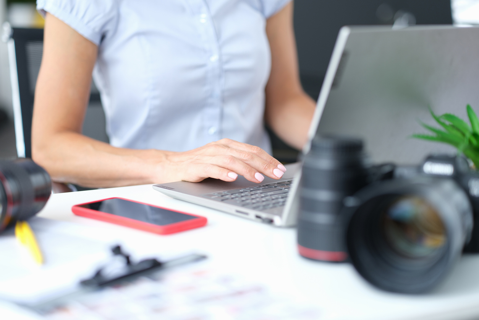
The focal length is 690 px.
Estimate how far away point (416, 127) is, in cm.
64.8
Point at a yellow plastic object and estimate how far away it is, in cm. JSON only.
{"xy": [28, 240], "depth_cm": 59.9}
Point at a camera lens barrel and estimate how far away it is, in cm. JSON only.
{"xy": [328, 195], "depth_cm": 54.0}
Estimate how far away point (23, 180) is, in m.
0.623
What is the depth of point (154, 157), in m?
0.930
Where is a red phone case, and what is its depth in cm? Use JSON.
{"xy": [139, 223], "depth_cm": 65.3}
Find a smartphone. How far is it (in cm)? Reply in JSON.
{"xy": [139, 216], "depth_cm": 67.8}
